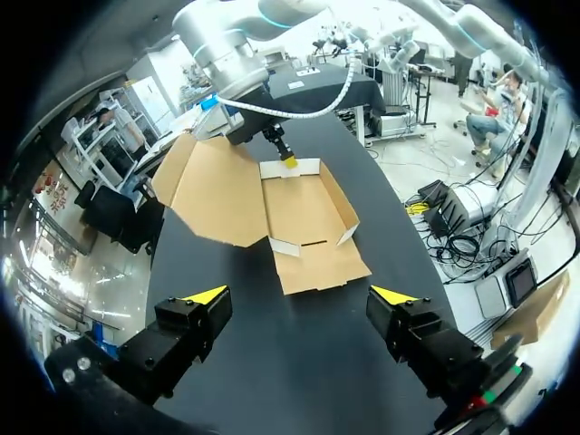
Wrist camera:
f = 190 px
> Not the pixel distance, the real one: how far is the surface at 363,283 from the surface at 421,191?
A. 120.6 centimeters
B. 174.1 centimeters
A
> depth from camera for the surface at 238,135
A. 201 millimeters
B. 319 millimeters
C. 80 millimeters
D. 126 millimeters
B
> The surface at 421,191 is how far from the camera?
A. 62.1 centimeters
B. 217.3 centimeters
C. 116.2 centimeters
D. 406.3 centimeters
C
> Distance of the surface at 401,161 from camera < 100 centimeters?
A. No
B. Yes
A
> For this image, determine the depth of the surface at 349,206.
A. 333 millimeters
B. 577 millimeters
A
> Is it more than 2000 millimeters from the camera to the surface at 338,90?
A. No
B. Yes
A
